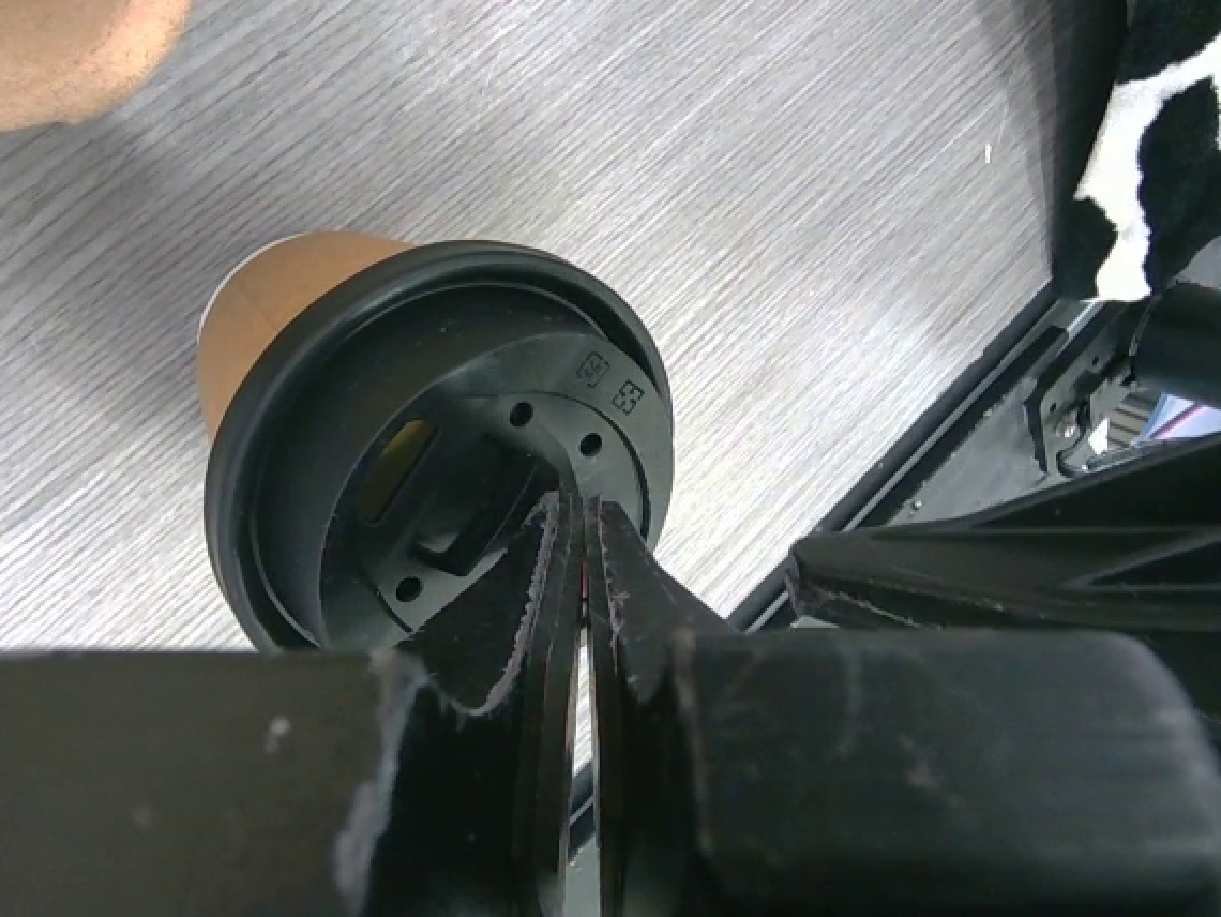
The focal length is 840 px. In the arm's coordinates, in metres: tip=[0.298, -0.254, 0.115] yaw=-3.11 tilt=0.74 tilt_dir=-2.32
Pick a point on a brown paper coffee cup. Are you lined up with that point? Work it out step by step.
Brown paper coffee cup: at (281, 279)
Spot straight below the gripper: (372, 354)
Error right in the picture: about -0.030 m
Error up in the picture: about 0.032 m
Picture right, in the arm's axes = (cos(yaw), sin(yaw)) = (cos(-3.11), sin(-3.11)) = (-1.000, -0.032)
Picture up, in the arm's axes = (-sin(yaw), cos(yaw)) = (0.032, -1.000)
Move = error right * picture right + error up * picture up = -0.030 * (-1.000, -0.032) + 0.032 * (0.032, -1.000) = (0.031, -0.031) m
New position = tip + move = (0.298, -0.254) + (0.031, -0.031) = (0.329, -0.285) m
Distance to move = sqrt(0.031^2 + (-0.031)^2) = 0.044 m
Lined up (within 0.02 m)? 0.044 >= 0.02, so no
